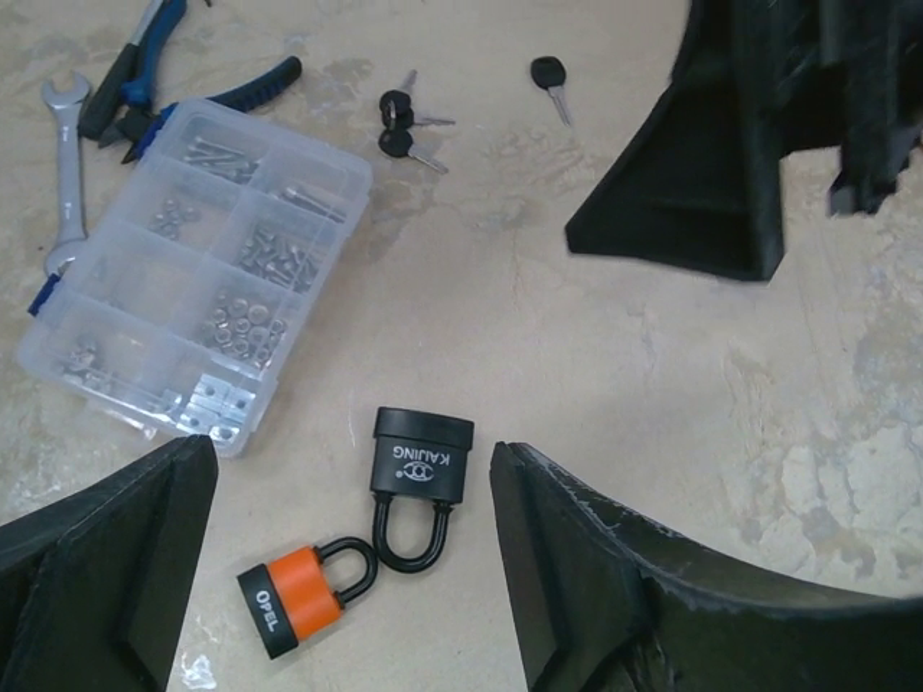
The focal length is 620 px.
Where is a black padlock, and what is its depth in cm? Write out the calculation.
Position in the image: (423, 440)
Opposite edges: (403, 571), (427, 412)
Size in pixels = √((427 − 403)² + (571 − 412)²) = 161 px
Physical size ≈ 8.8 cm
Distance = focal length × physical size ÷ size in pixels = 620 × 8.8 ÷ 161 = 33.9 cm
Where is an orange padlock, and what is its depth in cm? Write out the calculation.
Position in the image: (296, 604)
Opposite edges: (254, 617), (377, 564)
Size in pixels = √((377 − 254)² + (617 − 564)²) = 134 px
Physical size ≈ 7.0 cm
Distance = focal length × physical size ÷ size in pixels = 620 × 7.0 ÷ 134 = 32.4 cm
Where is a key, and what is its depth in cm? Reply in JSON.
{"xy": [547, 65], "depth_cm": 47.6}
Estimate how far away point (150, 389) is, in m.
0.331
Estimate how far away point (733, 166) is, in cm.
18.8
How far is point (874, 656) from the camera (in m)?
0.040
